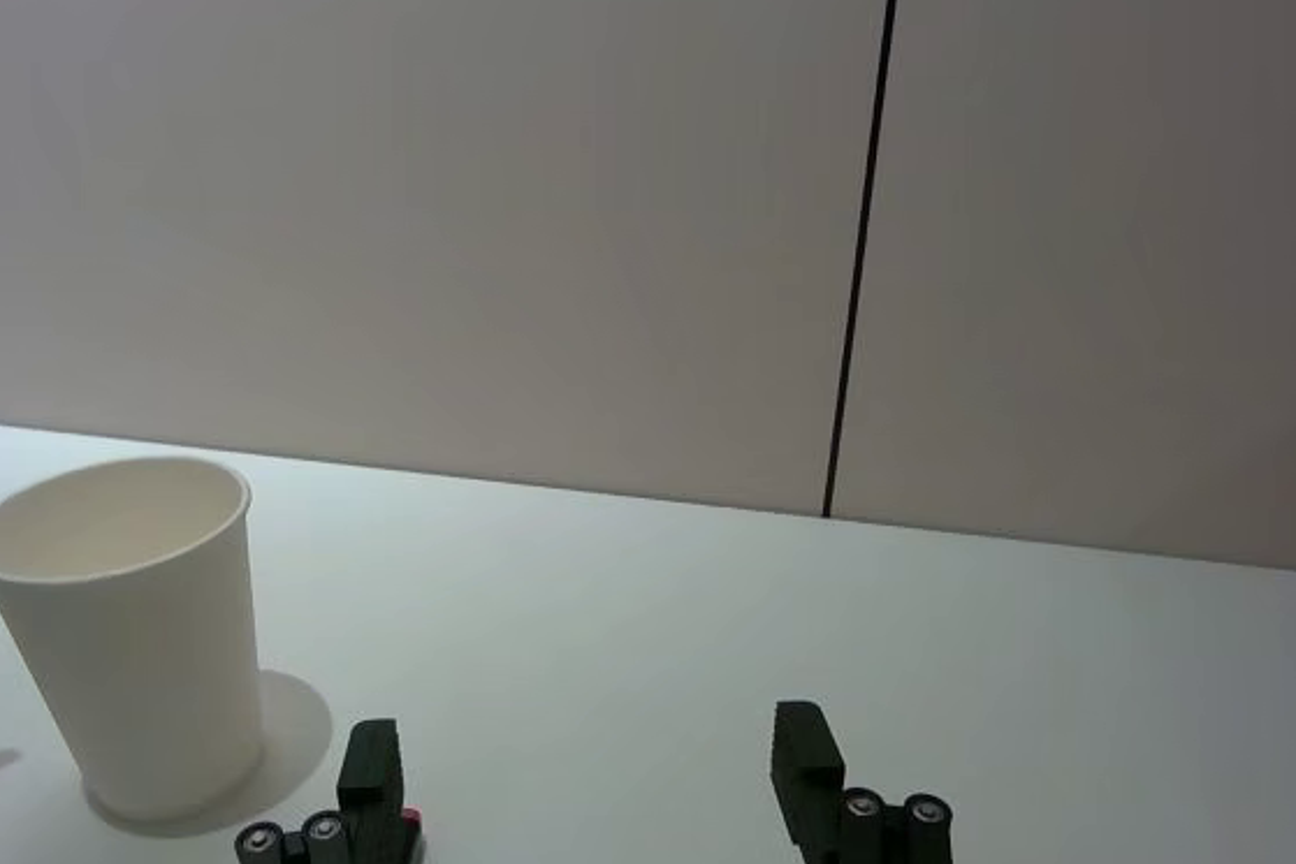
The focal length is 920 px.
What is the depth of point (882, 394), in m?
0.484
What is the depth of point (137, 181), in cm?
53.2
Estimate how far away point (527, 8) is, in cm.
43.6
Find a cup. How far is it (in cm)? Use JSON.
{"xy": [133, 633], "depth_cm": 27.8}
